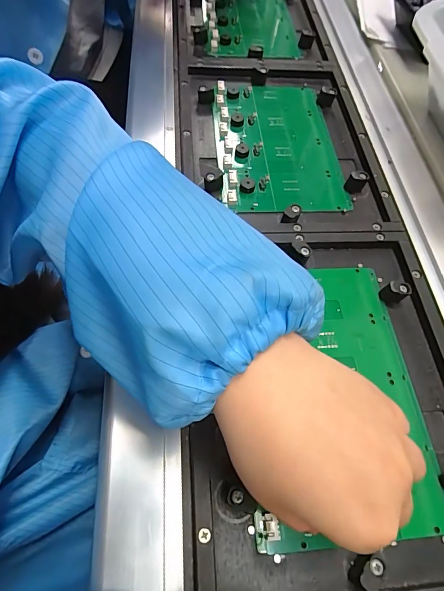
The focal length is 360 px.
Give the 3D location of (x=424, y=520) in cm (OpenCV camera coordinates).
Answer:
(11.7, 13.1, 20.8)

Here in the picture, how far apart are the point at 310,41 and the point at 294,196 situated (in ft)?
0.892

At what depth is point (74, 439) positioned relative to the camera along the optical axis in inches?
14.18

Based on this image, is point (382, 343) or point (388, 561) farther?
point (382, 343)

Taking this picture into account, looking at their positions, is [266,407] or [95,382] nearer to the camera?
[266,407]

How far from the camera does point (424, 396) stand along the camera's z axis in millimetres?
249

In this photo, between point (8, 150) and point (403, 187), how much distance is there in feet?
1.065

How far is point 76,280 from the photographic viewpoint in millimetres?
162

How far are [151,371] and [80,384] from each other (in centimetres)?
32.7

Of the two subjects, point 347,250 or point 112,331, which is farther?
point 347,250

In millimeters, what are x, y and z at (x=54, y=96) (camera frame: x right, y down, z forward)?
(-91, -108, 194)

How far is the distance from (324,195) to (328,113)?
13.0 cm

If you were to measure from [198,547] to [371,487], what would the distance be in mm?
105

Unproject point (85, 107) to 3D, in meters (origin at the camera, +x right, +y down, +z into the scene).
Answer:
(-0.077, -0.106, 0.202)

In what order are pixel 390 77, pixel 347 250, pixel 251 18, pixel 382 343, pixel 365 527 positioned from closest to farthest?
pixel 365 527, pixel 382 343, pixel 347 250, pixel 390 77, pixel 251 18

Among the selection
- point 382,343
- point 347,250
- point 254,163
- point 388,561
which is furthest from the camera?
point 254,163

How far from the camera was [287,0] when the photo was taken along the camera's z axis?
0.527 meters

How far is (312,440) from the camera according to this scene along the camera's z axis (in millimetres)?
134

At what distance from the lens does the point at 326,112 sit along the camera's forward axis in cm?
39.8

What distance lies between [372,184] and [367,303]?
0.414 ft

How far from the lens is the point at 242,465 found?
0.477ft

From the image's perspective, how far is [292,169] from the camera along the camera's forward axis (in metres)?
0.345

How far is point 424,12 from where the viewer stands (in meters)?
0.335
